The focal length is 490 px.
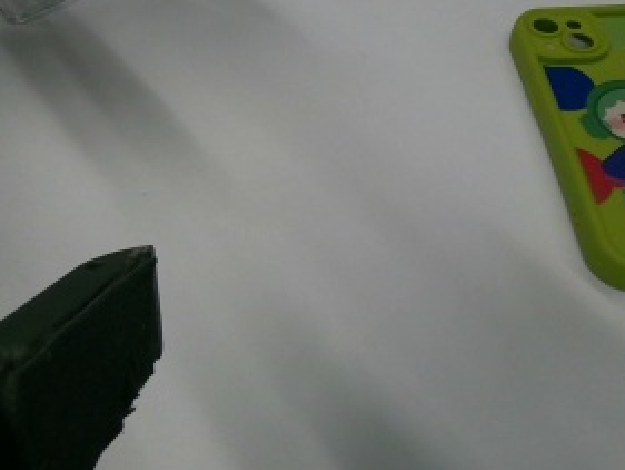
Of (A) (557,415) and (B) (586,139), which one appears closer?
(A) (557,415)

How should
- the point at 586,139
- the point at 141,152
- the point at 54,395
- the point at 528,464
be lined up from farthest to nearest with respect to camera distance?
the point at 141,152 > the point at 586,139 > the point at 528,464 > the point at 54,395

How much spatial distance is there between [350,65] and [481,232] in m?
0.111

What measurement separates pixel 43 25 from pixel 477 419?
0.301 m

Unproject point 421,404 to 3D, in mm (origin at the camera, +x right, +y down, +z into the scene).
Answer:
(34, 53, 150)

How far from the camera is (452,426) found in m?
0.145

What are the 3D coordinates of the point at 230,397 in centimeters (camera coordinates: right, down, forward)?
(-2.6, 5.2, 15.9)

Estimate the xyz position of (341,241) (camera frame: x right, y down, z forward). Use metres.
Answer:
(0.011, 0.002, 0.185)

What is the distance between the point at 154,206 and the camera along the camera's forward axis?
0.670 ft

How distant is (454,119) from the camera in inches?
8.36

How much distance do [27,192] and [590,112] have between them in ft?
0.794

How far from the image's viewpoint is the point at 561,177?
18.5 centimetres

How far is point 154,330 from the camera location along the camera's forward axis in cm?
8.6

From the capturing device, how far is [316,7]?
0.879 feet

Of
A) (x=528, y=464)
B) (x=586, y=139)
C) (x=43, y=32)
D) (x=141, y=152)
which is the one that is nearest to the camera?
(x=528, y=464)

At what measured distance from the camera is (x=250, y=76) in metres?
0.241

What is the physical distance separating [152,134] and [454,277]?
0.149 meters

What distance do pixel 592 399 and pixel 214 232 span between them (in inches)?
5.67

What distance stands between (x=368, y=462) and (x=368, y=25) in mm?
211

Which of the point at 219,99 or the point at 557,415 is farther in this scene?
the point at 219,99

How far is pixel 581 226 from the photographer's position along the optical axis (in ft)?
0.559

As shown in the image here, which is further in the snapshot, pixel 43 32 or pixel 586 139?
pixel 43 32

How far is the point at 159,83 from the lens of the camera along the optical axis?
0.245 metres
